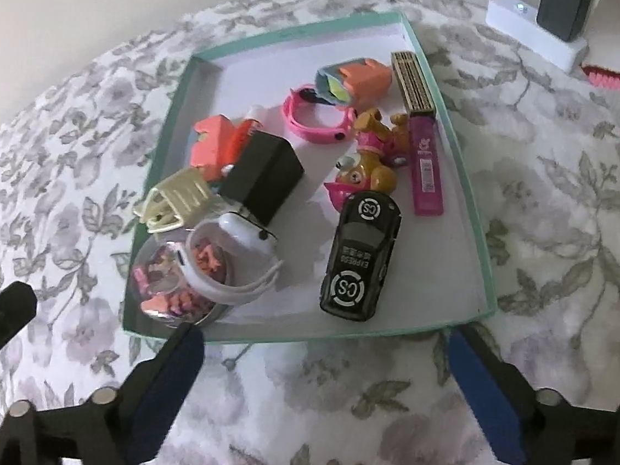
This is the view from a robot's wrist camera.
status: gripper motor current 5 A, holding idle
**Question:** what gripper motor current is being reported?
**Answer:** The gripper motor current is reported as 5 A.

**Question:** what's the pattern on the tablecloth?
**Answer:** It has a floral print of grayish flowers and leaves on a pale background.

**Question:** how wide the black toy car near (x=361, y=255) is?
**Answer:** about 3.2 centimetres

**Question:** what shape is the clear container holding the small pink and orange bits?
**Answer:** It looks round.

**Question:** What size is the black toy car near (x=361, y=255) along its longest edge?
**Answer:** about 7.2 centimetres

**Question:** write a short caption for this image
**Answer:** A shallow tray of small toys and trinkets on a tabletop, seen from a gripper camera.

